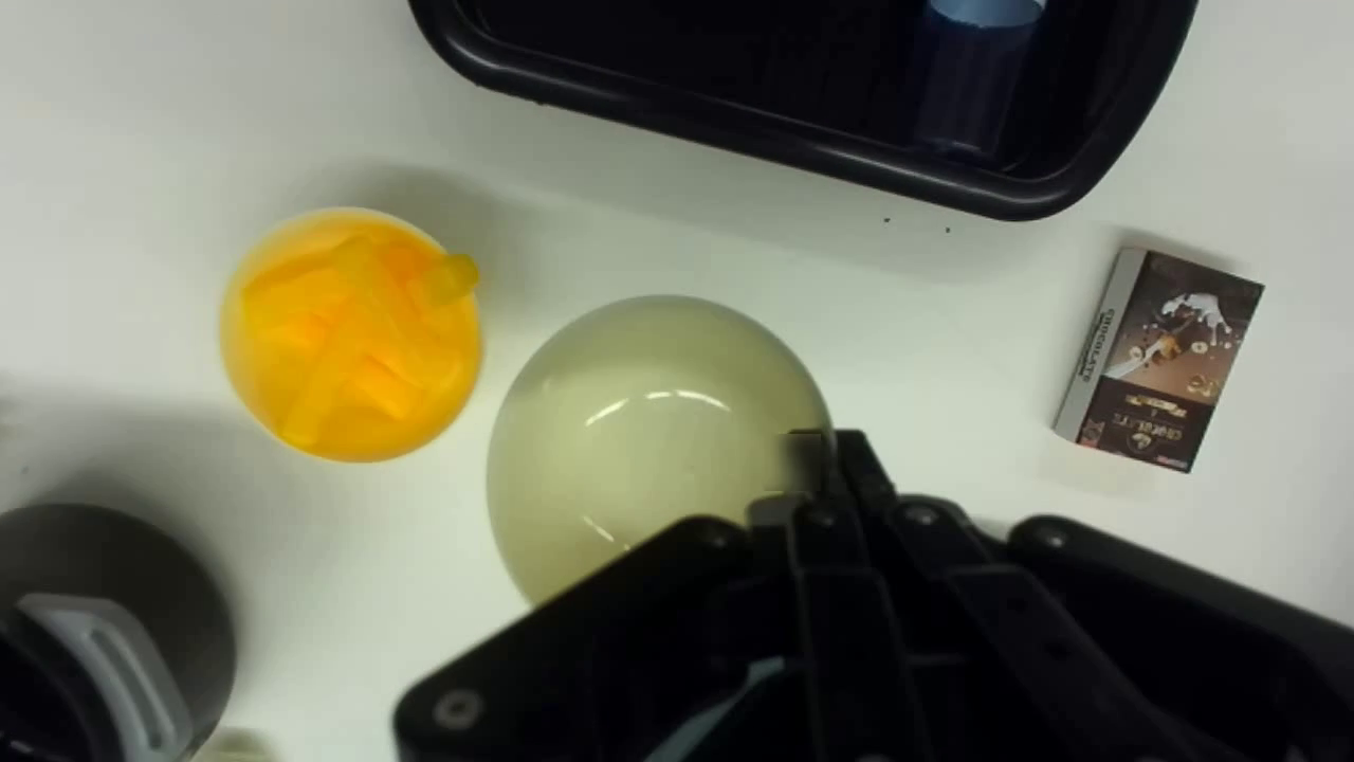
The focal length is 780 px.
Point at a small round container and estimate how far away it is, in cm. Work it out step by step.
Position in the image: (354, 344)
Edge pixels: (220, 335), (481, 335)
Apparent size = 481 - 220 = 261 px
Physical size: about 8.0 cm
Depth = focal length * physical size / apparent size = 780 * 8.0 / 261 = 23.9 cm
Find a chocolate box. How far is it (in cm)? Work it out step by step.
Position in the image: (1164, 361)
Edge pixels: (1121, 456), (1193, 261)
Apparent size = sqrt((1193 - 1121)^2 + (456 - 261)^2) = 208 px
Physical size: about 7.6 cm
Depth = focal length * physical size / apparent size = 780 * 7.6 / 208 = 28.5 cm
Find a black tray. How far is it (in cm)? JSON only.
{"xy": [740, 131], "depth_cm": 24.6}
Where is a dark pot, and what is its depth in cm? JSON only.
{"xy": [117, 593], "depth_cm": 25.1}
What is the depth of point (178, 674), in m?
0.255
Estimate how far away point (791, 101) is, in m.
0.275
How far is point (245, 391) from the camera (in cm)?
24.5
